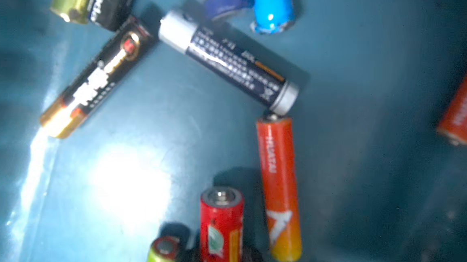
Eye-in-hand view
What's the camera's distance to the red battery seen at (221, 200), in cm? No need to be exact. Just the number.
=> 8
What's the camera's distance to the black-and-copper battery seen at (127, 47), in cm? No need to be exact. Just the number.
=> 8
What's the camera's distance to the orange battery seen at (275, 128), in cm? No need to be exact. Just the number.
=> 8
